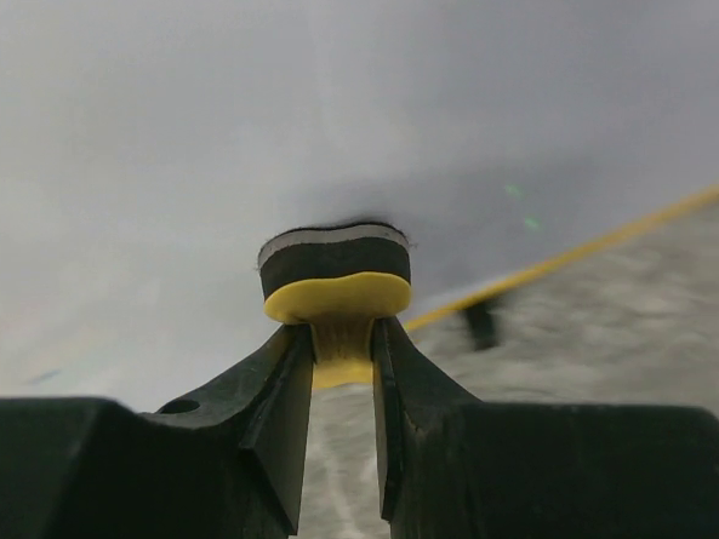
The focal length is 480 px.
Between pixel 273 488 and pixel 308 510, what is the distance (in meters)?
0.22

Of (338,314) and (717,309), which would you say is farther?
(717,309)

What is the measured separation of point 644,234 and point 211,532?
0.20 m

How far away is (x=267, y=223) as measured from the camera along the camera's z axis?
146 millimetres

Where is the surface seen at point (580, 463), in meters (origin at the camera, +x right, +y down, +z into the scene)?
(0.015, 0.013, 0.032)

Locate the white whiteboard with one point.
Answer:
[266,116]

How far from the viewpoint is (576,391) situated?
0.24m

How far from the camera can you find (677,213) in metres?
0.20

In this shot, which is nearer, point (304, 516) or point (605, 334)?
point (605, 334)

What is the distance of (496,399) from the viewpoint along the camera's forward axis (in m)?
0.24

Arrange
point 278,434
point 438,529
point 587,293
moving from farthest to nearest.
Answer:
1. point 587,293
2. point 278,434
3. point 438,529

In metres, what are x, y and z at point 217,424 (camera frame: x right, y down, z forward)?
(-0.018, 0.020, 0.061)

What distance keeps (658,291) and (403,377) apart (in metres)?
0.17

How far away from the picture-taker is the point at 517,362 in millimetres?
231

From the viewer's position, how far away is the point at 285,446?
9.8 centimetres

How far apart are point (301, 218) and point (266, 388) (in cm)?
6.7

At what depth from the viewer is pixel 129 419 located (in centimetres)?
4.0

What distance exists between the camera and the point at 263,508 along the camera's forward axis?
8.0 centimetres
